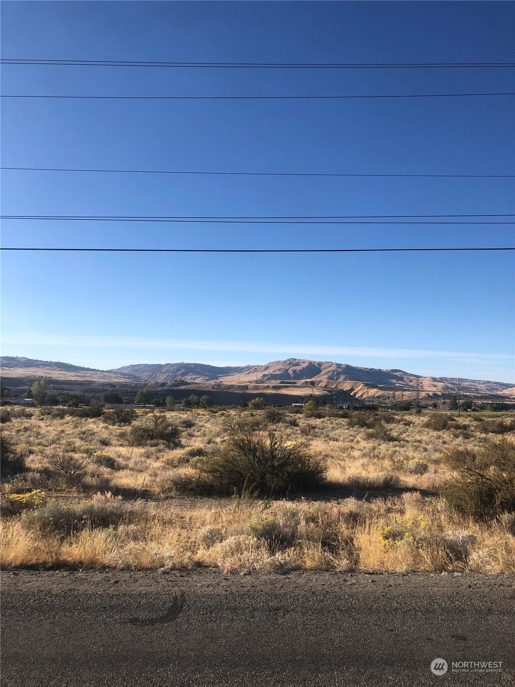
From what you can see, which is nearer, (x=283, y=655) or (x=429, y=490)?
(x=283, y=655)

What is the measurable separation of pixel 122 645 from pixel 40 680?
693mm

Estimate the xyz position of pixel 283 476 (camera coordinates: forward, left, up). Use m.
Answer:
(12.48, -0.77, -4.03)

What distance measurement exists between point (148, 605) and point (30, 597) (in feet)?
4.81

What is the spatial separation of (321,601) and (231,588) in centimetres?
110

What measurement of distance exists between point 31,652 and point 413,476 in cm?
1317

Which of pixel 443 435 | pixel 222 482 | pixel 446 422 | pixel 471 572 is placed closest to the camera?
pixel 471 572

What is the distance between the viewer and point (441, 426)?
39156 millimetres

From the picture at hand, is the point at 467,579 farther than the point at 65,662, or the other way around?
the point at 467,579

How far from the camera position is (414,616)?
4348mm

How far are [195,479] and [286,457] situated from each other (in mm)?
2877

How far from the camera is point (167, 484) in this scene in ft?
42.1

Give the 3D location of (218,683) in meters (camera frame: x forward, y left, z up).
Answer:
(3.34, 0.31, -2.76)

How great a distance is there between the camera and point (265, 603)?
4.63 m

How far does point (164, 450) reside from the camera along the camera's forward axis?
808 inches

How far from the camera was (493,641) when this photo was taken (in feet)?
12.9

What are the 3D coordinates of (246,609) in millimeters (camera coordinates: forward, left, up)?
(4512, 115, -2908)

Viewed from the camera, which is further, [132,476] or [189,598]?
[132,476]

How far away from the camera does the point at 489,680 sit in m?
3.43

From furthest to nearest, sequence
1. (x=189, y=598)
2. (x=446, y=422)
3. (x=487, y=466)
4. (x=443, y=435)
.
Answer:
(x=446, y=422) → (x=443, y=435) → (x=487, y=466) → (x=189, y=598)

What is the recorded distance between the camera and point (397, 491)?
12734 millimetres

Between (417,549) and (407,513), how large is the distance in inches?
109

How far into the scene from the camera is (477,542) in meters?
6.73
